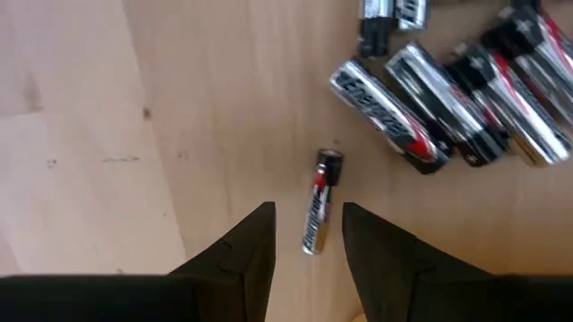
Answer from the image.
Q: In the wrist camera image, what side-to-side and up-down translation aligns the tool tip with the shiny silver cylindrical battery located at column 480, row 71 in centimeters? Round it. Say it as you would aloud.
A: Right: five centimetres, up: five centimetres
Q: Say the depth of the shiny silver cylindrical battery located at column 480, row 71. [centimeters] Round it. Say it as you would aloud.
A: Nine centimetres
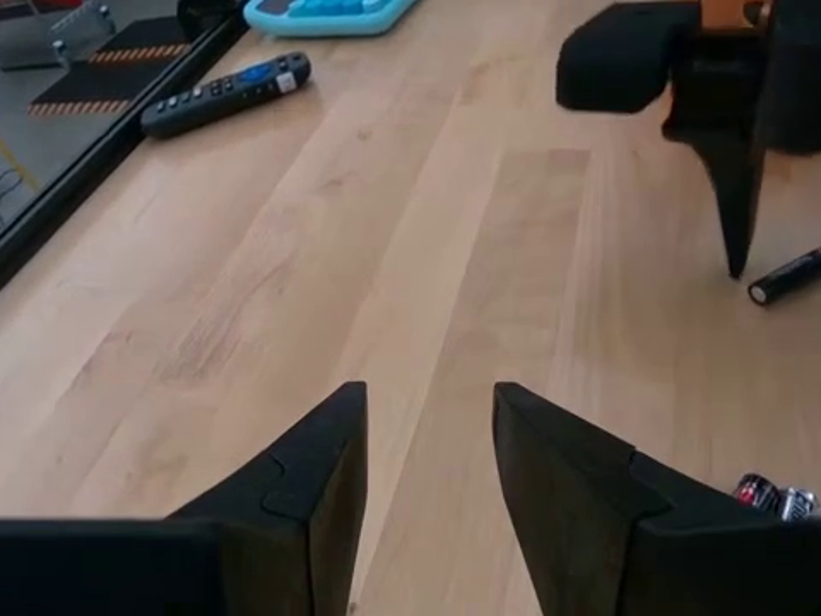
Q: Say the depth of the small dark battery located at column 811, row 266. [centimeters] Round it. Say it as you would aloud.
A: Twenty-two centimetres
